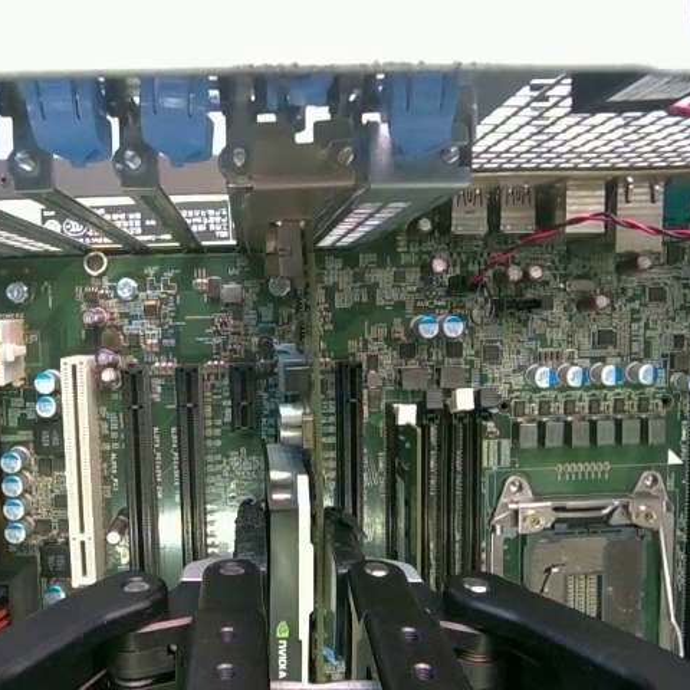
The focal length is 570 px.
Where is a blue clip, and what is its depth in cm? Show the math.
Location: (66, 115)
Opposite edges: (32, 128), (105, 110)
Apparent span = sqrt((105 - 32)**2 + (128 - 110)**2) = 75 px
Physical span ~ 1.2 cm
Depth = focal length * physical span / apparent span = 570 * 1.2 / 75 = 9.1 cm
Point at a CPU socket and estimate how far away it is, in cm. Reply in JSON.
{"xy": [591, 554], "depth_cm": 22.6}
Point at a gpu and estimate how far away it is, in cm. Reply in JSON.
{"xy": [289, 554], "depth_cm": 14.7}
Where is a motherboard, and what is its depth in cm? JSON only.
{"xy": [167, 311], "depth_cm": 21.7}
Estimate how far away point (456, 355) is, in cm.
22.0
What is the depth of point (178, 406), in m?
0.218
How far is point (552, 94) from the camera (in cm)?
11.7
